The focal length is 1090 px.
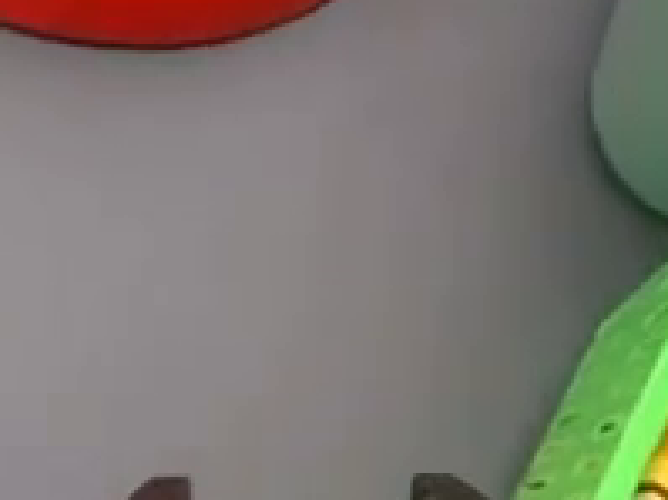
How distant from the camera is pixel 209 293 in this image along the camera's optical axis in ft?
0.636

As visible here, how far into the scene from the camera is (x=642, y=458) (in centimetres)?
14.6

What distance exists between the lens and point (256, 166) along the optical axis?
0.204m

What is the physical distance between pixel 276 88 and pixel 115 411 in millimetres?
69

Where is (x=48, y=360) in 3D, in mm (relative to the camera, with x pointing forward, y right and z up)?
(182, -49, -19)

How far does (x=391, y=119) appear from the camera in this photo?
0.215m

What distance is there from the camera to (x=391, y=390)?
0.651 ft

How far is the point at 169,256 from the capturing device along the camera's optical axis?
194mm

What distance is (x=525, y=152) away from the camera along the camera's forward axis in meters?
0.221

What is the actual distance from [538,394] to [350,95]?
2.61 inches

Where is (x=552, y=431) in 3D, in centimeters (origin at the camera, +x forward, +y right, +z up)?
(19.9, 3.8, -3.3)

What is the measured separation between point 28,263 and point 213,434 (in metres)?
0.044

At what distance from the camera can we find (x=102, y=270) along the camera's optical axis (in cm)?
18.9

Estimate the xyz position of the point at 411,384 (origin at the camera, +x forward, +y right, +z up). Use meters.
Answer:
(0.200, 0.013, -0.025)

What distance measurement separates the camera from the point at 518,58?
0.228m

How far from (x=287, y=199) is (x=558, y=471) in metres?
0.068

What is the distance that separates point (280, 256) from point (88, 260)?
3.5cm
